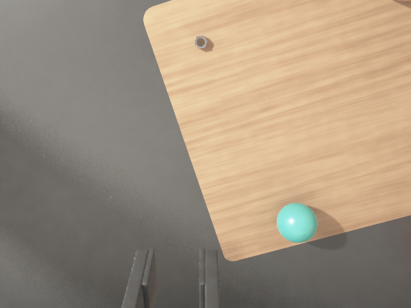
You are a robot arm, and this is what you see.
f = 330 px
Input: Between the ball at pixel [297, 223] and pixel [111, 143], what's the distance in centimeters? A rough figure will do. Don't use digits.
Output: nineteen centimetres
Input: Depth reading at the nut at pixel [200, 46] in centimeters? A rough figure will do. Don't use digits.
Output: twenty-eight centimetres
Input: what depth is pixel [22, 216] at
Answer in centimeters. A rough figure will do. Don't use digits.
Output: thirty-five centimetres
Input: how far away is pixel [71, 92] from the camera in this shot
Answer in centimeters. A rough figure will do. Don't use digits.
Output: thirty centimetres
